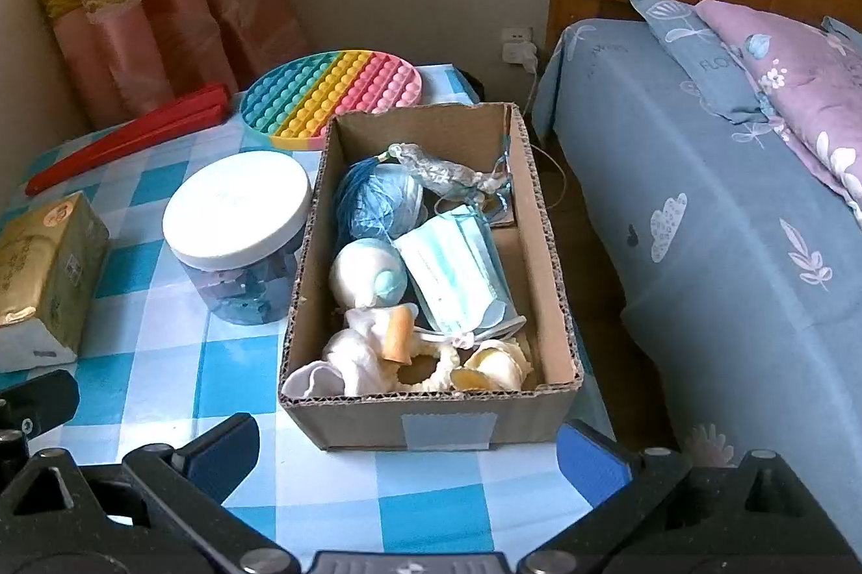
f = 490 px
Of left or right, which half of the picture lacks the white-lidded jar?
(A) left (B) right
B
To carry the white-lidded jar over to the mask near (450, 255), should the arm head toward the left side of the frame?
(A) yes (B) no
B
